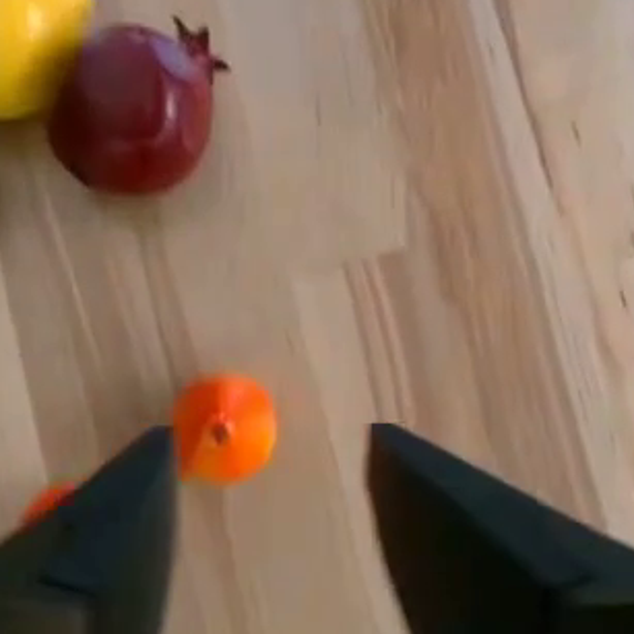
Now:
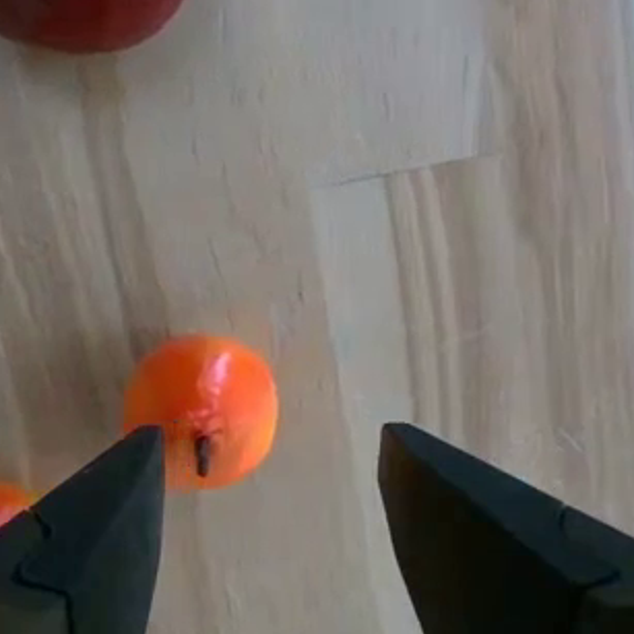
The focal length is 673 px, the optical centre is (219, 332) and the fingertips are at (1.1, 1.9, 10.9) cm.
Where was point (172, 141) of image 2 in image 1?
[197, 250]
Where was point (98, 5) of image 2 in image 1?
[148, 167]
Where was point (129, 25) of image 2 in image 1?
[167, 178]
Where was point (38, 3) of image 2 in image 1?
[113, 168]
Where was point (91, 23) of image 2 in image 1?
[144, 178]
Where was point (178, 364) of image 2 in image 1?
[205, 391]
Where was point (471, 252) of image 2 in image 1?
[411, 315]
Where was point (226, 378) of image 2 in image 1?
[238, 400]
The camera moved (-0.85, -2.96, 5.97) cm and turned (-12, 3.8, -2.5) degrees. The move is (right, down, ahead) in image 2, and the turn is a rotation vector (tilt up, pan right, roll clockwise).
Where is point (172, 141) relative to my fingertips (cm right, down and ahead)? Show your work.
In image 1: (197, 250)
Lens distortion: small
With the camera's turn undone = (197, 250) rotated by (12, -3.8, 2.5) degrees = (157, 98)
Disparity in y = 98 - 141 = -43 px
Pixels from centre = 98 - 332 = -234 px
Depth = (focal length × move down - pixels from centre × move ahead) / disparity = (673 × (-2.96) - (-234) × 5.97) / (-43) = (-1992.08 - (-1396.98)) / (-43) = -595.1 / (-43) = 13.8 cm
Right of the camera = (x - centre x) × depth / focal length = (172 - 219) × 13.8 / 673 = -1.0 cm
Down from the camera = (y - centre y) × depth / focal length = (141 - 332) × 13.8 / 673 = -3.9 cm
From the fingertips = (right, down, depth) - fingertips = (-1.0, -3.9, 13.8) - (1.1, 1.9, 10.9) = (-2.1, -5.8, 2.9) cm
Between the fingers? no
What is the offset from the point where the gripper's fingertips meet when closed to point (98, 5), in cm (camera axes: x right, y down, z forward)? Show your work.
In image 1: (148, 167)
Lens distortion: small
With the camera's turn undone = (148, 167) rotated by (12, -3.8, 2.5) degrees = (106, 0)
Disparity in x = 106 - 98 = 8 px, too small to triangulate
Estimated depth ≈ 11.2 cm
Right of the camera = (x - centre x) × depth / focal length = (98 - 219) × 11.2 / 673 = -2.0 cm
Down from the camera = (y - centre y) × depth / focal length = (5 - 332) × 11.2 / 673 = -5.4 cm
From the fingertips = (right, down, depth) - fingertips = (-2.0, -5.4, 11.2) - (1.1, 1.9, 10.9) = (-3.1, -7.3, 0.3) cm
Between the fingers? no
